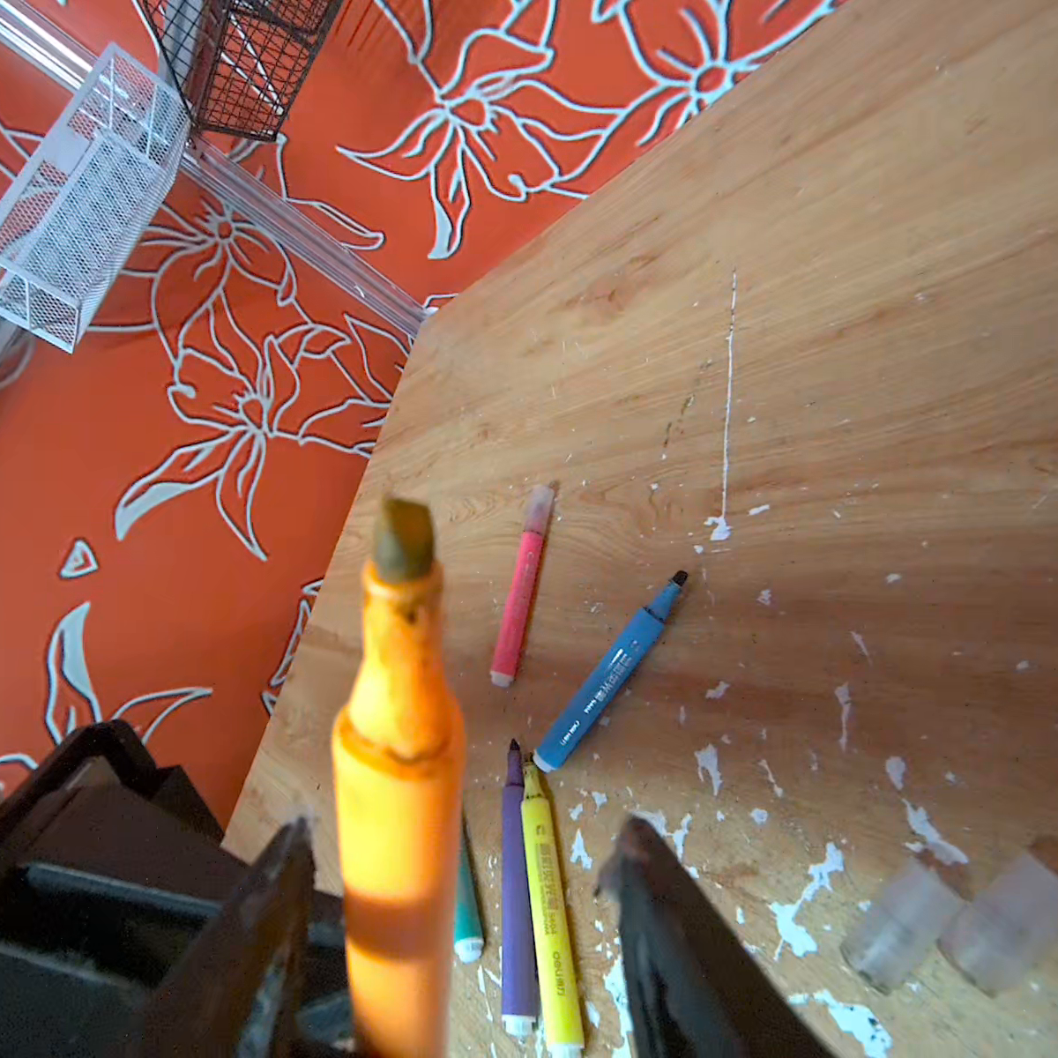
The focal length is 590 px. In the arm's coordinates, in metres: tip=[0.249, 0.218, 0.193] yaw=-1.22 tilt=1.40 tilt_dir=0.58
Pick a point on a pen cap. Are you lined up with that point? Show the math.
Pen cap: at (886, 945)
Where the gripper would land, going straight down: (949, 992)
Gap right in the image: about -0.007 m
Gap up in the image: about 0.010 m
Image right, in the arm's axes = (cos(yaw), sin(yaw)) = (cos(-1.22), sin(-1.22)) = (0.344, -0.939)
Image up, in the arm's axes = (-sin(yaw), cos(yaw)) = (0.939, 0.344)
Move = gap right * image right + gap up * image up = -0.007 * (0.344, -0.939) + 0.010 * (0.939, 0.344) = (0.007, 0.010) m
Goal = tip + move = (0.249, 0.218) + (0.007, 0.010) = (0.256, 0.228) m
Length of the move = sqrt(0.007^2 + 0.010^2) = 0.012 m
Lined up (within 0.02 m)? 0.012 < 0.02, so yes
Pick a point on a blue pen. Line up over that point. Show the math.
Blue pen: at (645, 626)
Where the gripper would land, going straight down: (949, 992)
Gap right in the image: about -0.054 m
Gap up in the image: about 0.146 m
Image right, in the arm's axes = (cos(yaw), sin(yaw)) = (cos(-1.22), sin(-1.22)) = (0.344, -0.939)
Image up, in the arm's axes = (-sin(yaw), cos(yaw)) = (0.939, 0.344)
Move = gap right * image right + gap up * image up = -0.054 * (0.344, -0.939) + 0.146 * (0.939, 0.344) = (0.119, 0.101) m
Goal = tip + move = (0.249, 0.218) + (0.119, 0.101) = (0.368, 0.319) m
Length of the move = sqrt(0.119^2 + 0.101^2) = 0.156 m
Lined up already (within 0.02 m)? 0.156 >= 0.02, so no
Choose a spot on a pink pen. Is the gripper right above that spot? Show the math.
Pink pen: at (504, 666)
Where the gripper would land, going straight down: (949, 992)
Gap right in the image: about -0.160 m
Gap up in the image: about 0.178 m
Image right, in the arm's axes = (cos(yaw), sin(yaw)) = (cos(-1.22), sin(-1.22)) = (0.344, -0.939)
Image up, in the arm's axes = (-sin(yaw), cos(yaw)) = (0.939, 0.344)
Move = gap right * image right + gap up * image up = -0.160 * (0.344, -0.939) + 0.178 * (0.939, 0.344) = (0.112, 0.211) m
Goal = tip + move = (0.249, 0.218) + (0.112, 0.211) = (0.361, 0.429) m
Length of the move = sqrt(0.112^2 + 0.211^2) = 0.239 m
Lined up (within 0.02 m)? 0.239 >= 0.02, so no
